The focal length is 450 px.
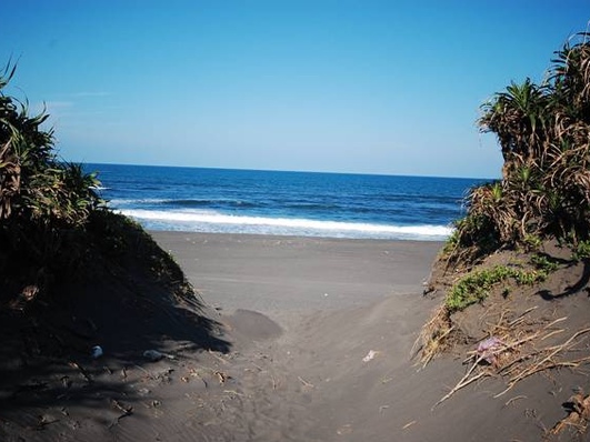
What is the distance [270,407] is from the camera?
4.79m

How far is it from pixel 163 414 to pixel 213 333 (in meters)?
2.71

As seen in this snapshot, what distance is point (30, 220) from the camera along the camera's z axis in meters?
4.13

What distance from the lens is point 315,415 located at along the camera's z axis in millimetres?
4669

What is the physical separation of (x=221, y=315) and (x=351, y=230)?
2072 cm

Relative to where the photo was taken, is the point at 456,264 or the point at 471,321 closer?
the point at 471,321

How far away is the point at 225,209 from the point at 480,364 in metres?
34.6

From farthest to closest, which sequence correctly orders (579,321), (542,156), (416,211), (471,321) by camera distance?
(416,211) > (542,156) > (471,321) > (579,321)

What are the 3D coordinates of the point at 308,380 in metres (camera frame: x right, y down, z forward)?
(0.17, 2.02, 5.75)

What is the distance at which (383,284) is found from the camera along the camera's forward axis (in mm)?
12704

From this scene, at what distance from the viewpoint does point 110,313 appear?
197 inches

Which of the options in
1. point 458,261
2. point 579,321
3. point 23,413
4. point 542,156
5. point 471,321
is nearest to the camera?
point 23,413

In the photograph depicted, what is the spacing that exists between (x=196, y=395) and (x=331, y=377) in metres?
1.96

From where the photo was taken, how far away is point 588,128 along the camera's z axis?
5207 mm

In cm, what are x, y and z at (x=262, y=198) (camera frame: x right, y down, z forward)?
(-359, -252, 5035)

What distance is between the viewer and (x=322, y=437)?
4.18 m

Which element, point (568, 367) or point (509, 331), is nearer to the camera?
point (568, 367)

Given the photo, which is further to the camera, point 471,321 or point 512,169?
point 512,169

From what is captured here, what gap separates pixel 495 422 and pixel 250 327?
5107 mm

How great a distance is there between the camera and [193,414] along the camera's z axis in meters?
4.10

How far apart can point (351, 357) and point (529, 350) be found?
9.15 ft

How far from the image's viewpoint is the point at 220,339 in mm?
6524

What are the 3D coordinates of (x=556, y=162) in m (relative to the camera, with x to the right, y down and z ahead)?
(2.94, -0.66, 5.18)
